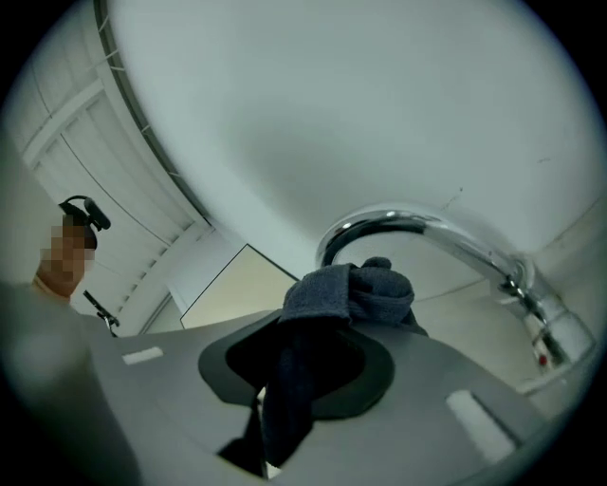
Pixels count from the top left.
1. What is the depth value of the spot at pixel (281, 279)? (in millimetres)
942 millimetres
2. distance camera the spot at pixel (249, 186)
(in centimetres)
34.0 centimetres
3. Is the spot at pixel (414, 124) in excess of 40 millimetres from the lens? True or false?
true
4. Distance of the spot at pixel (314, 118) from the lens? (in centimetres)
12.4 centimetres
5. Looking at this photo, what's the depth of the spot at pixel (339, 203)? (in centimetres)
20.6 centimetres
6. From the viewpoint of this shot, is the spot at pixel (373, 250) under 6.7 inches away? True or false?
false
